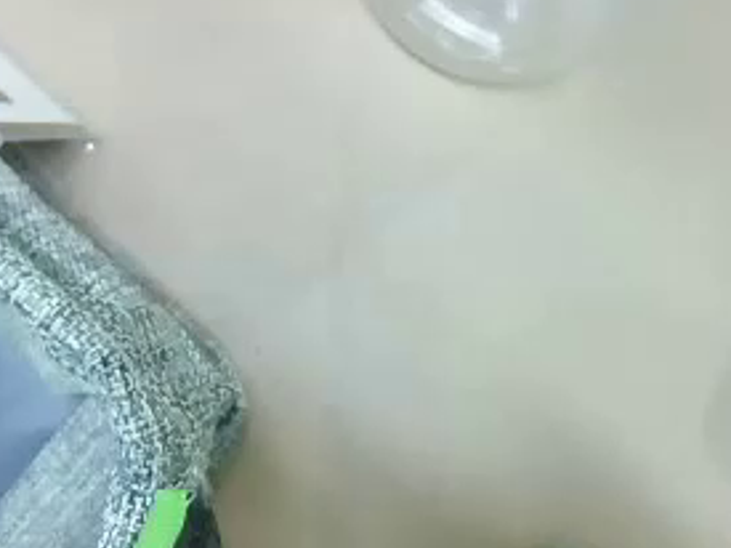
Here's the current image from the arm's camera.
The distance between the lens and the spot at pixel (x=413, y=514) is 10.0 in.
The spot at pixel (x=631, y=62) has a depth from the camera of 10.6 in.
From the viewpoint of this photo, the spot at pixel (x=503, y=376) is 10.2 in away.
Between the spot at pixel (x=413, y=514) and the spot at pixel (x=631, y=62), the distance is 5.6 in.
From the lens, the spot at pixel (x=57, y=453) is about 9.3 in away.
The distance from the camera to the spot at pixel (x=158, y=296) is 10.0 in.
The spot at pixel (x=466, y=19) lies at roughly 10.5 in from the camera.
